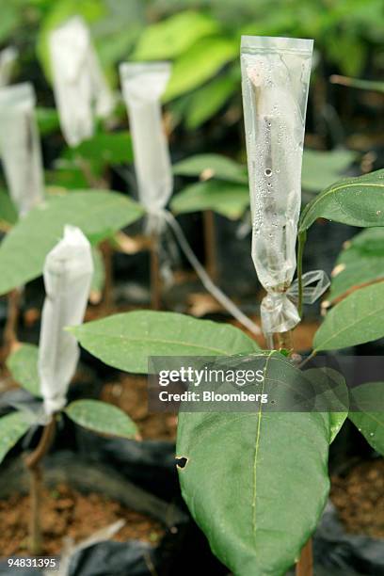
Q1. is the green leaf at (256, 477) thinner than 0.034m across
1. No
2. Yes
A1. 1. No

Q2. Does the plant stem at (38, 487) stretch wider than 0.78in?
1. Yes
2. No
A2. 2. No

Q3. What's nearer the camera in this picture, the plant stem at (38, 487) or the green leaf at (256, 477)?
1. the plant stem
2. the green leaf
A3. 2. the green leaf

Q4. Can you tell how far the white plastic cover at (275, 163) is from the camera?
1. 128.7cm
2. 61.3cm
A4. 2. 61.3cm

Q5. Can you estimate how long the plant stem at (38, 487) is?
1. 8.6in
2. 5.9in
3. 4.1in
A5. 3. 4.1in

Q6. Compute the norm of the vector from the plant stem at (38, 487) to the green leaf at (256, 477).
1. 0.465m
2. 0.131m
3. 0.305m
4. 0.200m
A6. 3. 0.305m

